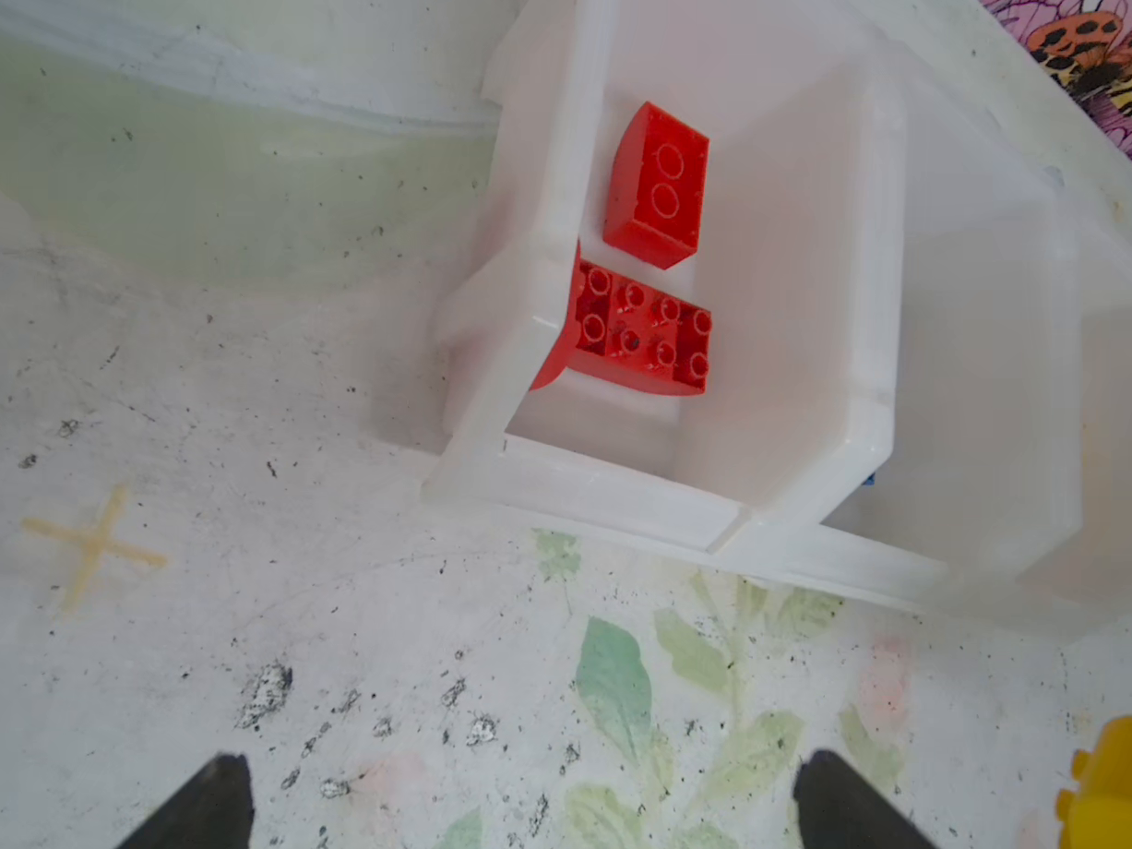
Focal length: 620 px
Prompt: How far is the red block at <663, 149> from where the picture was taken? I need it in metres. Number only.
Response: 0.241

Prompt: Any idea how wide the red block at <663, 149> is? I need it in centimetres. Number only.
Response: 3.8

